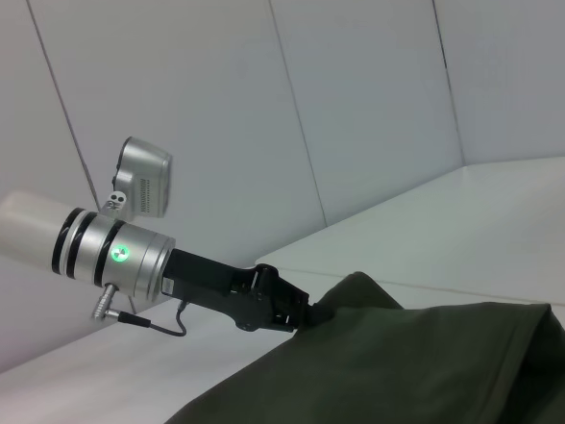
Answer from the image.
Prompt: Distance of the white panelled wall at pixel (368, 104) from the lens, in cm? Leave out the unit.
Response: 113.8

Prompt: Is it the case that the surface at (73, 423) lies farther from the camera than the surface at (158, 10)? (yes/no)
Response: no

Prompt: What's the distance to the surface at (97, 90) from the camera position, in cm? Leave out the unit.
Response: 83.8

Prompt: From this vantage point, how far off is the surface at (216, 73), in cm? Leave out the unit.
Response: 94.7

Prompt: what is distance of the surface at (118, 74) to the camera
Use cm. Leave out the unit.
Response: 85.5

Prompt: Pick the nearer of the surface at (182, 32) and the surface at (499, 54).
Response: surface at (182, 32)

